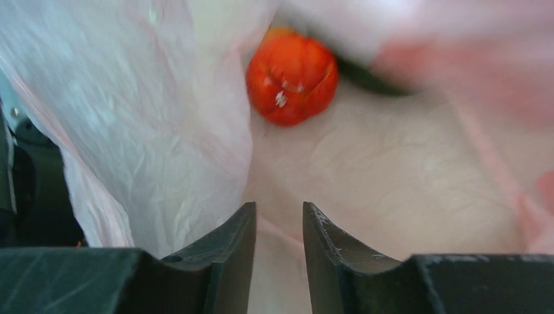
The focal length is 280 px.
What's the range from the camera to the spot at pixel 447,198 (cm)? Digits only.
17.9
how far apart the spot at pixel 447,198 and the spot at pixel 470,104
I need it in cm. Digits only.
6.6
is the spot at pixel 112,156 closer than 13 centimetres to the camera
no
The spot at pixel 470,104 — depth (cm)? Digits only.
18.9
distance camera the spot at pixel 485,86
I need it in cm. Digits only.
19.0
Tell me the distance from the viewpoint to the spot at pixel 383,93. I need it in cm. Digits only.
19.9
